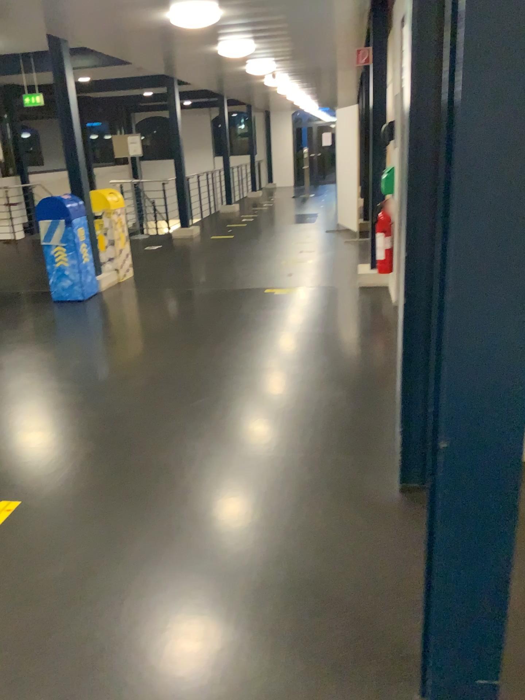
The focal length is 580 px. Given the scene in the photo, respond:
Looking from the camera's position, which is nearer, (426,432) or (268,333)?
(426,432)

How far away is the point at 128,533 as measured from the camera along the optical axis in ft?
7.58

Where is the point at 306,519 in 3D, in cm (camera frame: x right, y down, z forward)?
(18, 71, 234)

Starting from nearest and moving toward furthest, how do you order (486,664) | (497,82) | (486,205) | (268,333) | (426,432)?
(497,82) → (486,205) → (486,664) → (426,432) → (268,333)

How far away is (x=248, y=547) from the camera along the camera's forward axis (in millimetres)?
2193

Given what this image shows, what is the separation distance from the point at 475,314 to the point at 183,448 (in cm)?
211

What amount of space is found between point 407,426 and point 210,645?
44.6 inches

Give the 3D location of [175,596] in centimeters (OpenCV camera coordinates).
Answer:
(-29, 86, 197)

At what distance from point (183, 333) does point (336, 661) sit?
129 inches

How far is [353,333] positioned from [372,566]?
2628 millimetres

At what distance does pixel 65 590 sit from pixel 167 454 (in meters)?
0.96

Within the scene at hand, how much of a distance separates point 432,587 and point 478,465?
337 millimetres

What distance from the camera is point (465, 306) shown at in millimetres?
1100

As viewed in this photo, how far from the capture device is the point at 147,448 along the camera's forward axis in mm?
2963

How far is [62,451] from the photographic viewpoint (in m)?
2.96

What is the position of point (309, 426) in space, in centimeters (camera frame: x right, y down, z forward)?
(25, 45, 310)

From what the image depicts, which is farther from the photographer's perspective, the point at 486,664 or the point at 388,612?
the point at 388,612

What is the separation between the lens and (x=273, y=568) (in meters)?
2.07

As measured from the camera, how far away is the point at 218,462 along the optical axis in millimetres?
2807

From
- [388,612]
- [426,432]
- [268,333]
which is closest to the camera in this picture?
[388,612]

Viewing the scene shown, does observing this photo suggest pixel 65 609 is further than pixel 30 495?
No

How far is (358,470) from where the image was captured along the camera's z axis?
2662mm

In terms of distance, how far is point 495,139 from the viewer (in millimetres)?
991
